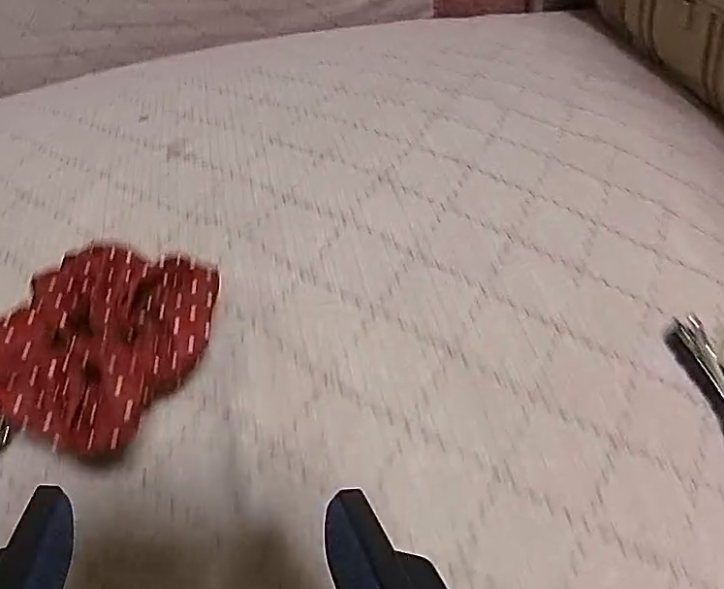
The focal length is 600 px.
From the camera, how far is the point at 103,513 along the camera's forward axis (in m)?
0.169

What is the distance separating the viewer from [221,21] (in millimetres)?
436

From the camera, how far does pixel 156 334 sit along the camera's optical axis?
0.602 ft

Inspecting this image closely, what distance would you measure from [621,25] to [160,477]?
1.598ft

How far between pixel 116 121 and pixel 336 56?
158 mm

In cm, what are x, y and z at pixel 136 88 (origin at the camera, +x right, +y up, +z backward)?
(-14.8, 14.5, -37.4)

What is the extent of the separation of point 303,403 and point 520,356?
0.269 feet

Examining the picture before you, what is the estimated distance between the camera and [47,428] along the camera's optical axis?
159 millimetres

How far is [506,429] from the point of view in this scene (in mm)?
194

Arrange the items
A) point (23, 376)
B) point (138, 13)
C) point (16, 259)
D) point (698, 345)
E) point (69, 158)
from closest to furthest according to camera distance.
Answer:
1. point (23, 376)
2. point (698, 345)
3. point (16, 259)
4. point (69, 158)
5. point (138, 13)

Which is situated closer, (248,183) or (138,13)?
(248,183)

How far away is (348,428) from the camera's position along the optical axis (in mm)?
194

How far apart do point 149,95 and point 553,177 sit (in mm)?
258

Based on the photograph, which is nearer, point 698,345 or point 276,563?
point 276,563

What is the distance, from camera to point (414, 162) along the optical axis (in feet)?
0.981

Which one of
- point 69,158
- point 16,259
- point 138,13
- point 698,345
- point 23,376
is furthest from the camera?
point 138,13

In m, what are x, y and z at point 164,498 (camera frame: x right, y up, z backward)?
(-0.061, -0.065, -0.174)

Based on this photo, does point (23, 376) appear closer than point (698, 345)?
Yes

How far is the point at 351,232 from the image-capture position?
0.856 ft

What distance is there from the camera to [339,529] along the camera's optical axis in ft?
0.349

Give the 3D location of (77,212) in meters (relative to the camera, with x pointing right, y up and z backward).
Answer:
(-0.141, 0.044, -0.274)

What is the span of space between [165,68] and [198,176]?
0.158 m
